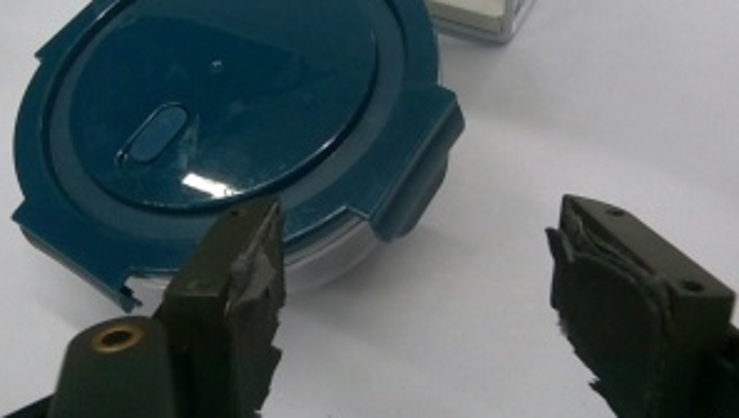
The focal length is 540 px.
Query: More than 80 millimeters between the camera and the spot at x=98, y=222?
Result: yes
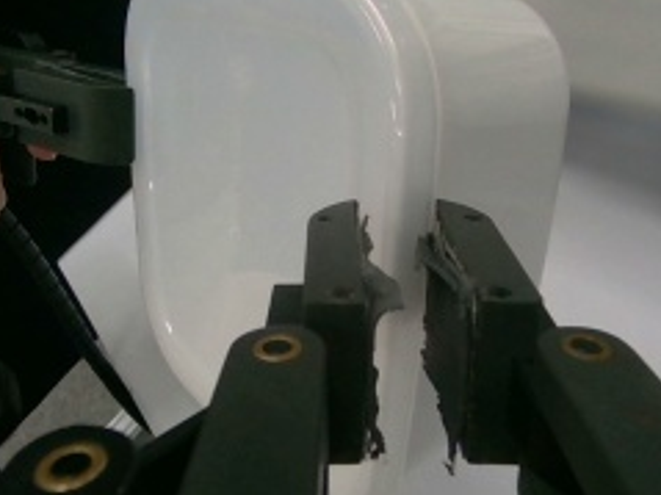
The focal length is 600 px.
Query: More than 400 millimeters between the camera and the spot at x=225, y=178?
Result: no
